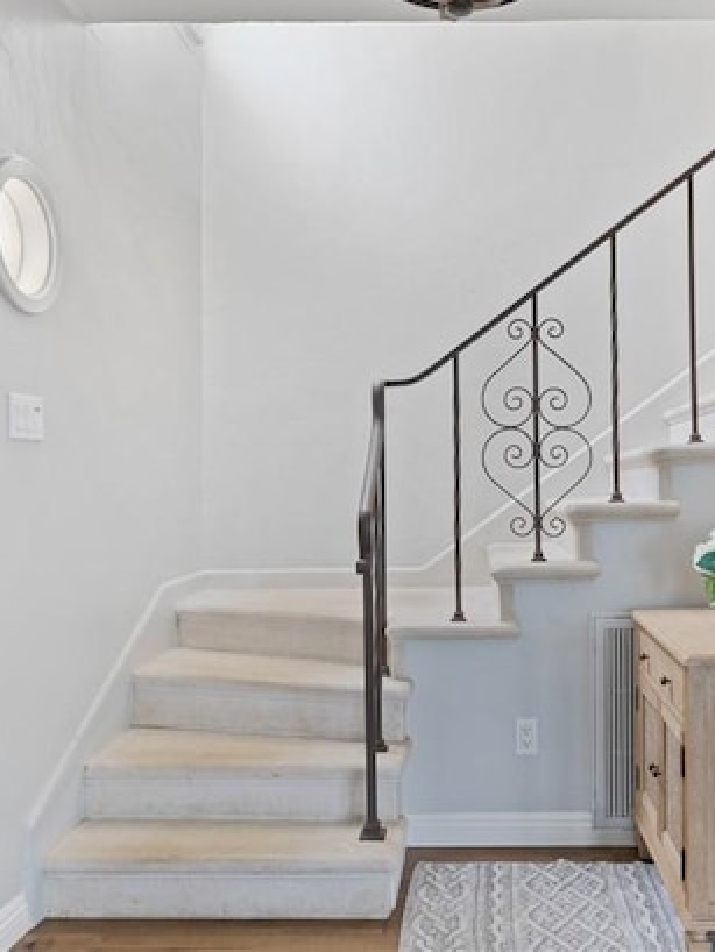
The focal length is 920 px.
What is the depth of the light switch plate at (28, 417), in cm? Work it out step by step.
Opposite edges: (26, 393), (26, 441)
True size ~ 12.7 cm
Apparent size = 441 - 393 = 48 px
Depth = focal length * true size / apparent size = 920 * 12.7 / 48 = 243.4 cm
